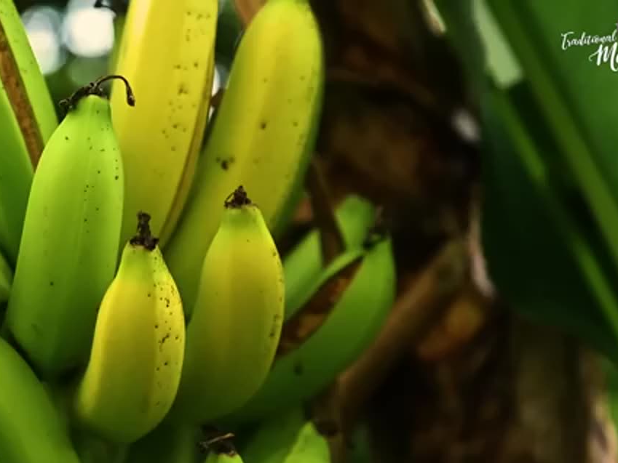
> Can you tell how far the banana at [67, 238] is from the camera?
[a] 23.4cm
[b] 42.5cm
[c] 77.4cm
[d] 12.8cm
[b]
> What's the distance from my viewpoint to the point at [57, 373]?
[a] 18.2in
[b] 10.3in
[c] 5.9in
[a]
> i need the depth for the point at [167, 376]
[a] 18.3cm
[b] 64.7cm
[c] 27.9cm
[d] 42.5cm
[d]
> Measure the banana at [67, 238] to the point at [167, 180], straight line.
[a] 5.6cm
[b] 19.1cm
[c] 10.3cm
[a]
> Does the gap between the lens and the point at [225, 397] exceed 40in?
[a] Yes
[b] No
[b]
